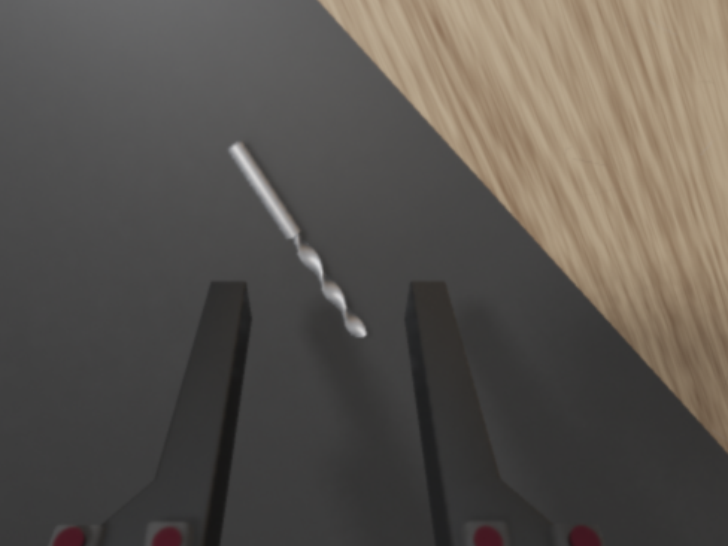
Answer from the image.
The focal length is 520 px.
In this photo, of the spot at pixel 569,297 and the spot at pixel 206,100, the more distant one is the spot at pixel 569,297.
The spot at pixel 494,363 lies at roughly 190 millimetres from the camera.
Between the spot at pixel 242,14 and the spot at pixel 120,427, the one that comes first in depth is the spot at pixel 242,14.
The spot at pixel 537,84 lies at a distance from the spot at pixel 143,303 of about 146 millimetres.
